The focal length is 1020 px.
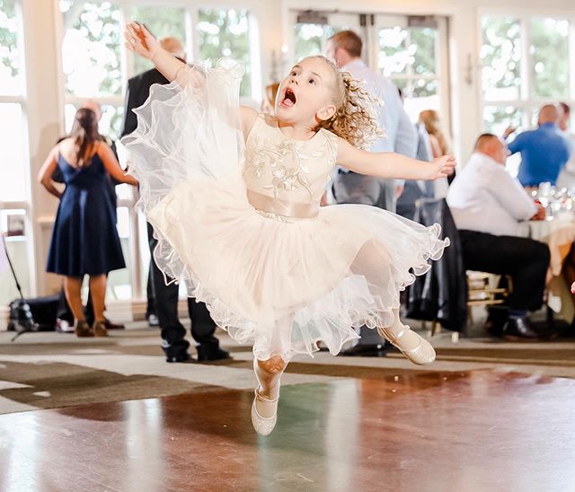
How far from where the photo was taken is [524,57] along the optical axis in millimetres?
9969

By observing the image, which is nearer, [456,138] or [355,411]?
[355,411]

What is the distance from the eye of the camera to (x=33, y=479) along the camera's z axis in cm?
269

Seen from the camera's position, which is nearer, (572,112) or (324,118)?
(324,118)

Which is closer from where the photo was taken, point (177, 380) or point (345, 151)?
point (345, 151)

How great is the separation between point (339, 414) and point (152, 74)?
6.76 ft

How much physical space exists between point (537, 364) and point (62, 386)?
85.9 inches

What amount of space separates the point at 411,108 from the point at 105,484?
734 cm

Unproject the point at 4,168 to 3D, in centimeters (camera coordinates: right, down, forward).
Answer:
(-227, -62, 816)

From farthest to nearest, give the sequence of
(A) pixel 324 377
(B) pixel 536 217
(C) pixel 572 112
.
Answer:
(C) pixel 572 112 > (B) pixel 536 217 > (A) pixel 324 377

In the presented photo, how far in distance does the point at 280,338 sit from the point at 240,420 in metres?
0.85

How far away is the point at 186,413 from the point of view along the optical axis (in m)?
3.67

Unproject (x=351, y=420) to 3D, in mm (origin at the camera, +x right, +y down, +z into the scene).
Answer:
(216, 586, 3408)

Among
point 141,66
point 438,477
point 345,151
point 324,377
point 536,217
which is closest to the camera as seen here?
point 438,477

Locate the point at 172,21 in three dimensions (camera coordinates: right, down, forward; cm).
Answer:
(-97, -189, 856)

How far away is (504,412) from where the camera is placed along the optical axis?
3.48m

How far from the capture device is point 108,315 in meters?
8.23

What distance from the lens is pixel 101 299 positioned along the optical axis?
7.23 metres

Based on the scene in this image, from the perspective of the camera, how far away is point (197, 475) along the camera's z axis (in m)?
2.69

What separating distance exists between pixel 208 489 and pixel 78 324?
468 centimetres

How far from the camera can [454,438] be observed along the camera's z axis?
3.07 metres

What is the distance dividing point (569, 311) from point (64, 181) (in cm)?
355

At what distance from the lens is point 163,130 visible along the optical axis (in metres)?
3.08
